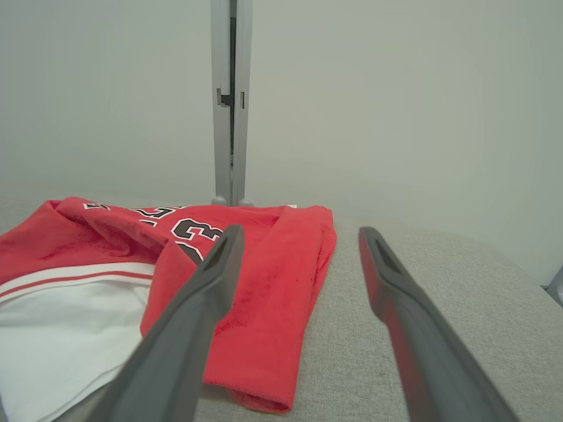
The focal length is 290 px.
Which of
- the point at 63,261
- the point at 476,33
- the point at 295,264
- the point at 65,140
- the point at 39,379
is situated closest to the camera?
the point at 39,379

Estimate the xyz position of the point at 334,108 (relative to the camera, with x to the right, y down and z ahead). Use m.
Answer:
(0.120, -0.229, 0.644)

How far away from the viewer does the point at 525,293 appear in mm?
350

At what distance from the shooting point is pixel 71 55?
0.629m

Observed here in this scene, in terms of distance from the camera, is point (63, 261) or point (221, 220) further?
point (221, 220)

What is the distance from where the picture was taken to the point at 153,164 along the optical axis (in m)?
0.735

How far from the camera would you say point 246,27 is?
582 millimetres

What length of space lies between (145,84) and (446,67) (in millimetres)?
653

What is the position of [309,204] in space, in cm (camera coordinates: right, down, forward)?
(7.5, -1.6, 75.6)

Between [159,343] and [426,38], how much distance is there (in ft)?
2.324

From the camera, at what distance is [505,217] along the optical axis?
0.739 m

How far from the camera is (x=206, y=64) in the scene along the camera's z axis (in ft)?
2.033

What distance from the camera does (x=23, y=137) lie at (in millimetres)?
726

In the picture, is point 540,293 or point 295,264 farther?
point 540,293

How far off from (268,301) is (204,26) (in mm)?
581

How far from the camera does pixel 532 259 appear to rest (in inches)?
31.27

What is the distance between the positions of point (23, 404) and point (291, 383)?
6.89 inches

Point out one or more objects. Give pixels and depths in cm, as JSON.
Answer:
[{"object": "garment", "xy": [108, 264], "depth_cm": 24.6}]
